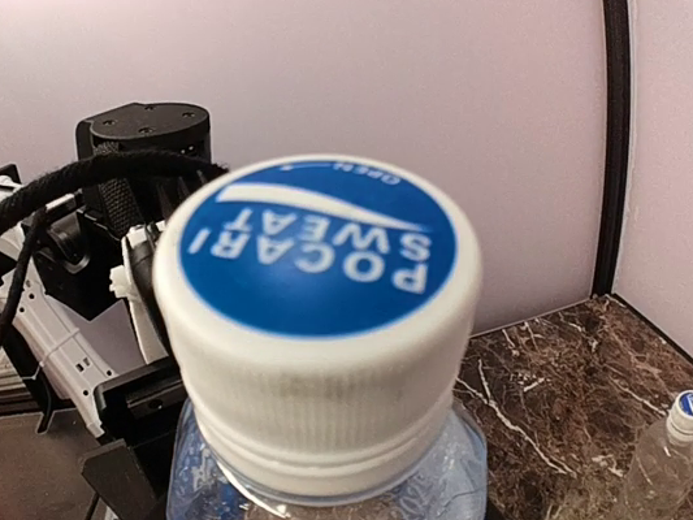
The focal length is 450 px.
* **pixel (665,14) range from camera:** 45.4 centimeters
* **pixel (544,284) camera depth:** 73.0 centimeters
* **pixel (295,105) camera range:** 51.8 centimeters
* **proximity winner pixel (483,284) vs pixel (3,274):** Pixel (3,274)
